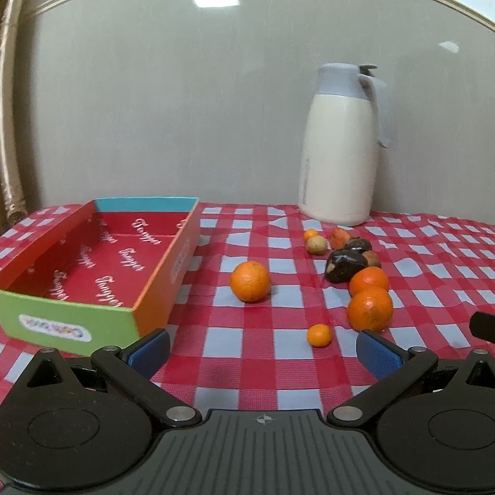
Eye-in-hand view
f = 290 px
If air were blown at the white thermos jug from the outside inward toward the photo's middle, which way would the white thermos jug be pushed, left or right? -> left
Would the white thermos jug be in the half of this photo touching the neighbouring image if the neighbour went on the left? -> no
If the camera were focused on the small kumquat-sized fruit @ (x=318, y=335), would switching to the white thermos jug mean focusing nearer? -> no
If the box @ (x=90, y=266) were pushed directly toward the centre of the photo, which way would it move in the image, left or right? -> right
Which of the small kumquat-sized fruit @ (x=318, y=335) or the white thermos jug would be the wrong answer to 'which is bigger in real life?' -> the small kumquat-sized fruit
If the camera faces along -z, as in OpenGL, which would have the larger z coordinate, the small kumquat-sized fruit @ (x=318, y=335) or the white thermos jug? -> the small kumquat-sized fruit
